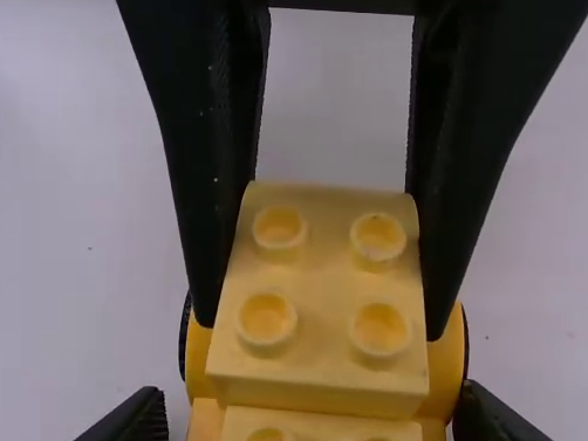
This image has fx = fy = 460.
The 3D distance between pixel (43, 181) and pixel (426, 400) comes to 13.6 cm.
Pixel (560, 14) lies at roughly 5.7 cm from the camera.
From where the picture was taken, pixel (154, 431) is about 8.6 cm away.
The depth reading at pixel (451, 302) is 7.7 cm.
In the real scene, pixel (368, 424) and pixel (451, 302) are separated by 2.5 cm, point to point.
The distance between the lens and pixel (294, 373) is 6.6 cm.
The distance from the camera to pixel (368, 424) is 6.8 cm.
